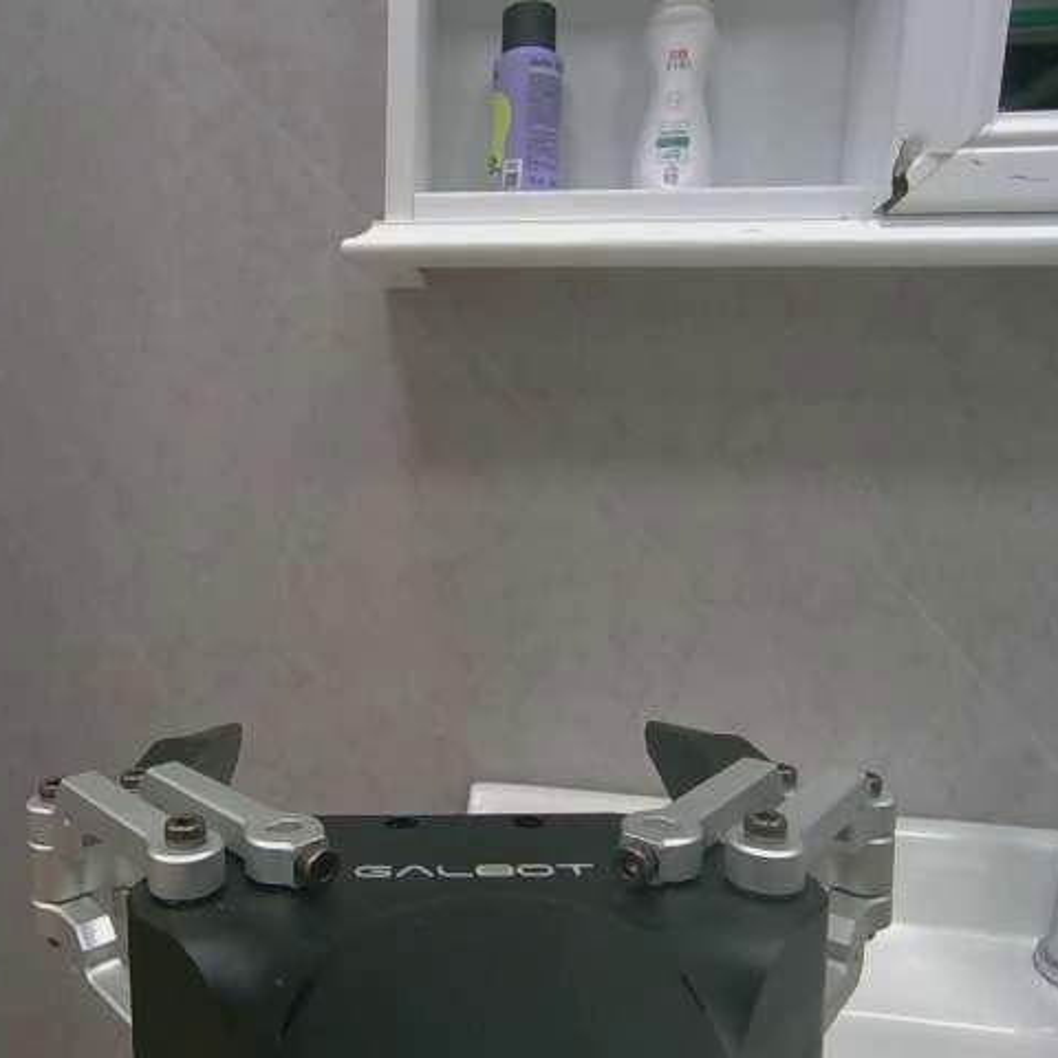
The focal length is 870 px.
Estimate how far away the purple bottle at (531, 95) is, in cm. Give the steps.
Physical size ≈ 4.2 cm
Edge pixels: (492, 94), (560, 97)
Size in pixels = √((560 - 492)² + (97 - 94)²) = 68 px
Depth = focal length × physical size / size in pixels = 870 × 4.2 / 68 = 53.7 cm
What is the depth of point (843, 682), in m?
0.61
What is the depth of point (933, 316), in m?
0.57
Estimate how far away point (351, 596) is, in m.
0.67
